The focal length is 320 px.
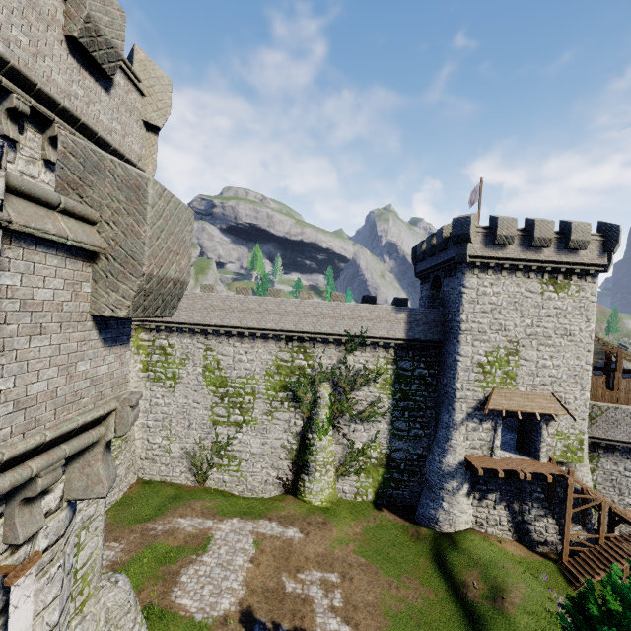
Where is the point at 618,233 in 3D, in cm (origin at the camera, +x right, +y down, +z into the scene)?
(2089, -567, 2173)

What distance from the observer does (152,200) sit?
3.96 metres

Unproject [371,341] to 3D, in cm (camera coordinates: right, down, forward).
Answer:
(460, 216, 2605)

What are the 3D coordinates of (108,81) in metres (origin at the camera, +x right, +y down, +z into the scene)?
(-5.75, -6.52, 8.79)

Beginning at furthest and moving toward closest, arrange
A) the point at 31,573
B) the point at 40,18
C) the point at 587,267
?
1. the point at 587,267
2. the point at 40,18
3. the point at 31,573

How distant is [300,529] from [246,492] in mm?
6430

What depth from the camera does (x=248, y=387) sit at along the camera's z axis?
26234 mm

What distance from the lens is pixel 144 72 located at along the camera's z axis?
10352 millimetres

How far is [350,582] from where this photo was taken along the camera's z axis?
18.5 metres

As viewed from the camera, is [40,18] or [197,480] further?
[197,480]

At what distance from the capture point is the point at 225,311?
25.7 meters

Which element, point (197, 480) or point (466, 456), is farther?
point (197, 480)

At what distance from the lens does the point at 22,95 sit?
254 inches

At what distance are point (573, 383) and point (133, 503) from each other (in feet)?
108

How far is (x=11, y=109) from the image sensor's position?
6.36 metres

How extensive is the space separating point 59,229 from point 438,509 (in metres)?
27.2

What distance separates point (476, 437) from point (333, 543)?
40.9ft

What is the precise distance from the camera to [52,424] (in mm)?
3486

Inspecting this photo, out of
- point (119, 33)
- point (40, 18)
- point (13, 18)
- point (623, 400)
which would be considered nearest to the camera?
point (13, 18)

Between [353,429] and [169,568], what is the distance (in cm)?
1491

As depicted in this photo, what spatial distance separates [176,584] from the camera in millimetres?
16812

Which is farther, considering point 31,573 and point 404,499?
point 404,499

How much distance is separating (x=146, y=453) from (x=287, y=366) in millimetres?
13895
